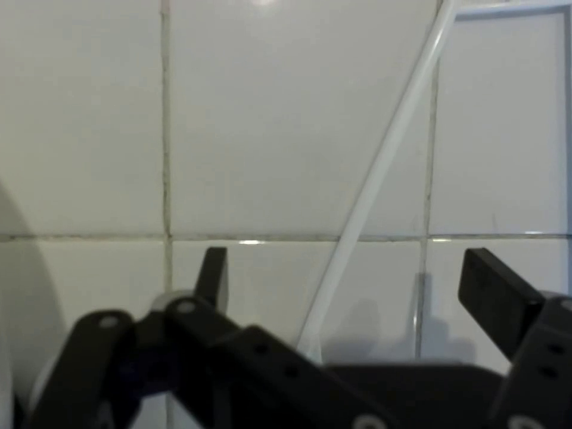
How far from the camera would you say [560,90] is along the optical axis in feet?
0.67

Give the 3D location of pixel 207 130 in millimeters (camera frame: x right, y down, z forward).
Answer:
(-34, -36, 188)

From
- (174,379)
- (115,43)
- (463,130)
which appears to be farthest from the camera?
(463,130)

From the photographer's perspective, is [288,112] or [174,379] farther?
[288,112]

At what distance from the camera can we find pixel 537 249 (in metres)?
0.21

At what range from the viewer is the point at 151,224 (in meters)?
0.19

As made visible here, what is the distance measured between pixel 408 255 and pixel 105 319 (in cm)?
14.3

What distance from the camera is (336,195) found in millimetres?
199

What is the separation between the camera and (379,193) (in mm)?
200

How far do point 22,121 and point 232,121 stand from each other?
0.09 metres

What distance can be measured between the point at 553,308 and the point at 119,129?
16.7 centimetres

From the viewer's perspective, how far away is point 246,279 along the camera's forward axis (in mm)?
198

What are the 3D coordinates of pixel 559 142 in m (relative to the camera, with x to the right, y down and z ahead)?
(0.125, -0.033, 0.207)

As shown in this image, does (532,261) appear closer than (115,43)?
No

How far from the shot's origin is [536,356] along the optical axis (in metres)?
0.09

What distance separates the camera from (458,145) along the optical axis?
202mm

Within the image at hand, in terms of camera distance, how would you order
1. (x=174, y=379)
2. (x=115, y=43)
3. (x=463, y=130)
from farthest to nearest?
(x=463, y=130), (x=115, y=43), (x=174, y=379)

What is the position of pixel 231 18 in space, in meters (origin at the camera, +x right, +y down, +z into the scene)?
(-0.023, -0.083, 0.184)

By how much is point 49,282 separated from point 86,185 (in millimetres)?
46

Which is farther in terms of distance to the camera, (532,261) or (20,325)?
(532,261)

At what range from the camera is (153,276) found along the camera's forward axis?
19.2 centimetres

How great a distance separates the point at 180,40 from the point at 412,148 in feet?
0.37

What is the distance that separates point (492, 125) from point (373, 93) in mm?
57
